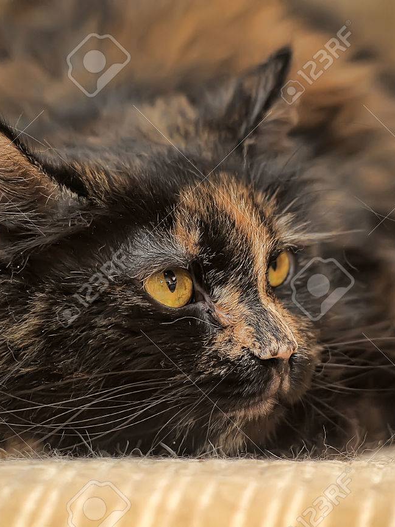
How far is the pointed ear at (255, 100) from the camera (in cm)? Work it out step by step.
Endpoints: (209, 116), (292, 61)
Actual span ≈ 3.3 cm
Apparent span = sqrt((292 - 209)^2 + (116 - 61)^2) = 100 px
Focal length ≈ 4400 px
Distance from the camera = focal length * actual span / apparent span = 4400 * 3.3 / 100 = 145.2 cm
